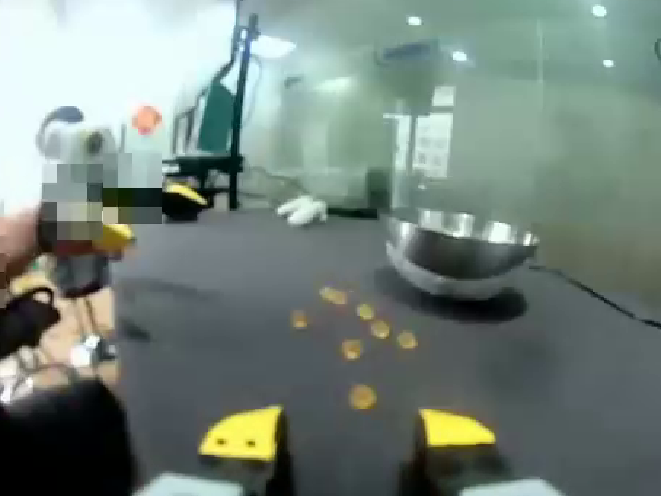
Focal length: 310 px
1. Find the distance between the bowl at pixel 460,252 and the candies at pixel 380,329. Tell me briefly.
Close to 10.5cm.
2. From the surface at 271,67, how far is the table at pixel 597,399? Tell me briefly.
Roughly 171.6cm.
3. What's the z-distance of the bowl at pixel 460,252 from the camera? Tell me briefly.
27.0cm.
4. Which of the surface at 296,32 and the table at pixel 597,399 is the camera farther from? Tell me briefly.
The surface at 296,32, I'd say.
5. From the camera's viewpoint, is the candies at pixel 380,329 closer in than the surface at 341,470?
no
6. Please tell me the depth of the surface at 207,453 as seen from the camera. Tell me briefly.
Maybe 6.9cm.
7. Is it the case that the surface at 271,67 is closer to the camera than the surface at 511,69?
no
